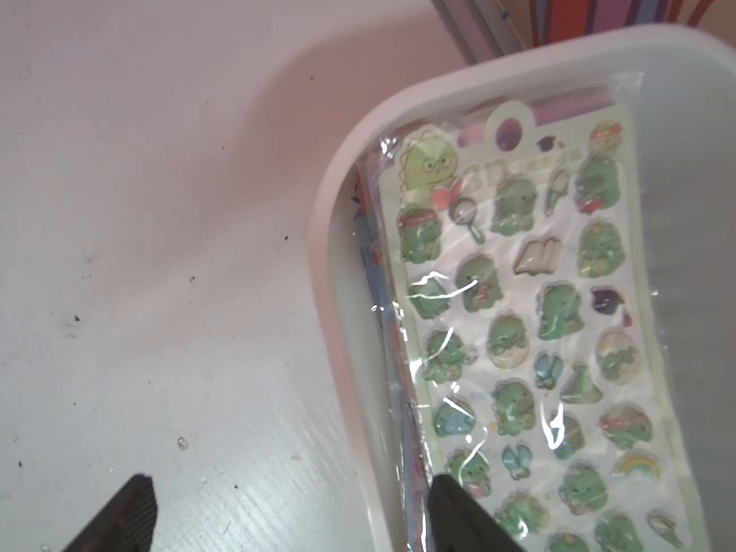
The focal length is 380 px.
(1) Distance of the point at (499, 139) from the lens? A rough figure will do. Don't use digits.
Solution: fifteen centimetres
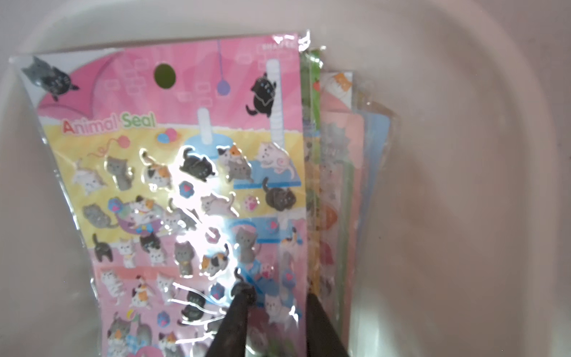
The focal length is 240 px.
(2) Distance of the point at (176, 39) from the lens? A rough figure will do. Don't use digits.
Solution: nine centimetres
